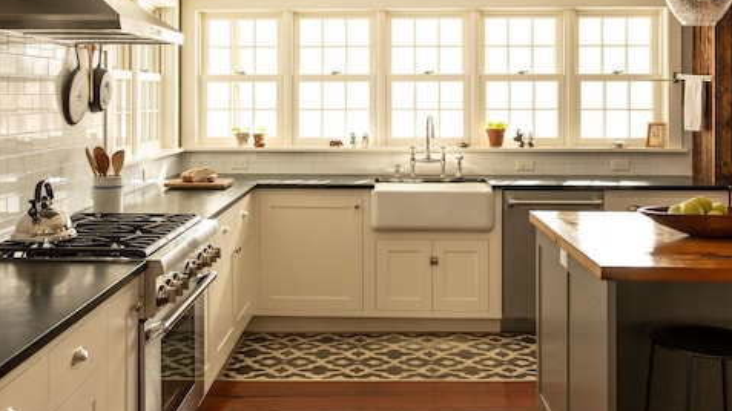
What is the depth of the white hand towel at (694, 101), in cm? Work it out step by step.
Edges: (693, 78), (693, 132)
True size ≈ 37.9 cm
Size in pixels = 132 - 78 = 54 px
Focal length ≈ 820 px
Distance from the camera = focal length * true size / size in pixels = 820 * 37.9 / 54 = 575.5 cm
